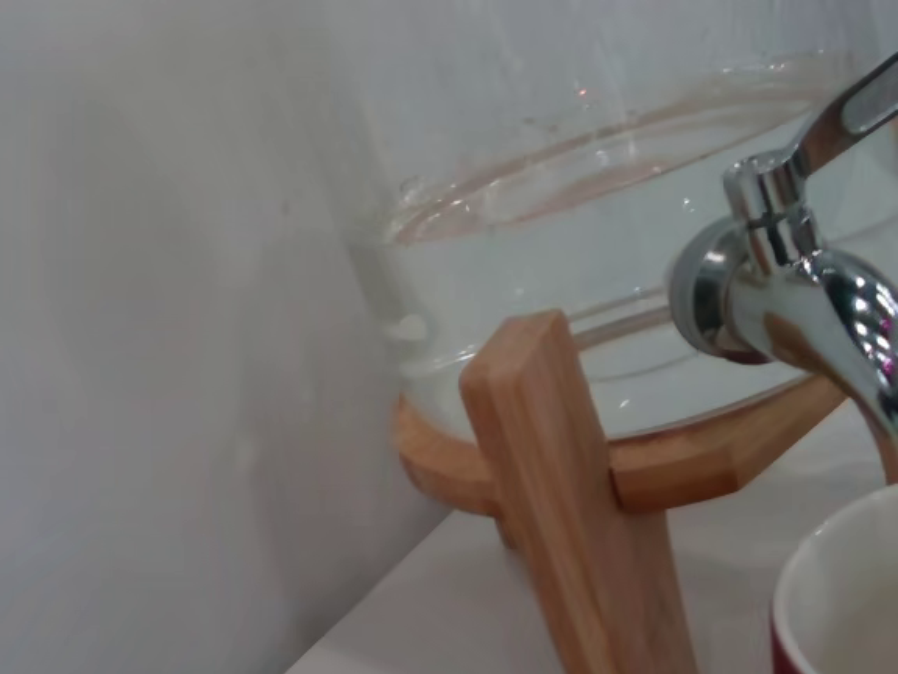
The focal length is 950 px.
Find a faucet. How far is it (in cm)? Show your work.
Location: (761, 292)
Endpoints: (671, 269), (876, 269)
Size in pixels = 876 - 671 = 205 px
Physical size ≈ 4.1 cm
Distance from the camera = focal length · physical size / size in pixels = 950 · 4.1 / 205 = 19.0 cm
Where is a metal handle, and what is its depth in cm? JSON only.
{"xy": [764, 186], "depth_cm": 17.6}
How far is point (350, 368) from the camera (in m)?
0.413
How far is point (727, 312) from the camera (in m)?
0.200
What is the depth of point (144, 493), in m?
0.339
